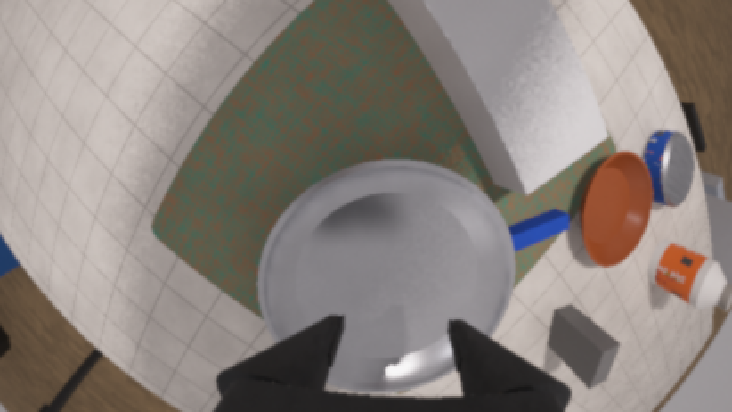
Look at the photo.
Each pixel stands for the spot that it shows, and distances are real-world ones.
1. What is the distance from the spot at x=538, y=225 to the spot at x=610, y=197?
Approx. 4 inches.
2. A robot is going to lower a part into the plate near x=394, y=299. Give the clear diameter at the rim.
Approx. 7 inches.
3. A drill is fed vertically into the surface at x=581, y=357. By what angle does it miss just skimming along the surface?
Approx. 0 deg.
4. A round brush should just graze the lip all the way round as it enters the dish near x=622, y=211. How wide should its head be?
Approx. 4 inches.
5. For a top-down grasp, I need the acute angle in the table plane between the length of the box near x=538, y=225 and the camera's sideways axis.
Approx. 18 deg.
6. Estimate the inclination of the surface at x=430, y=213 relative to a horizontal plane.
Approx. 0 deg.
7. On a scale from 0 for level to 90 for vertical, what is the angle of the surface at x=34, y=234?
Approx. 0 deg.
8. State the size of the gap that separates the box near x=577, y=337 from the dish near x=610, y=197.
Approx. 2 inches.
